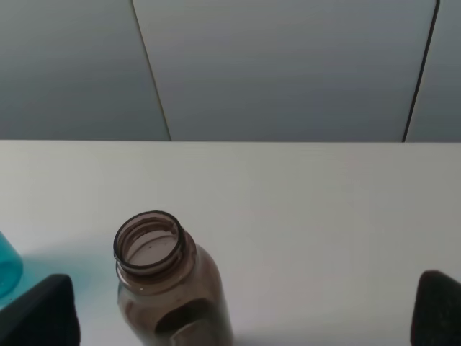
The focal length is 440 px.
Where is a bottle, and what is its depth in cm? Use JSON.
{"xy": [171, 303], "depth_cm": 24.8}
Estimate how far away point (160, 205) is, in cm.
52.3
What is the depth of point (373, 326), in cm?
40.6
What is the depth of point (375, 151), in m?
0.551
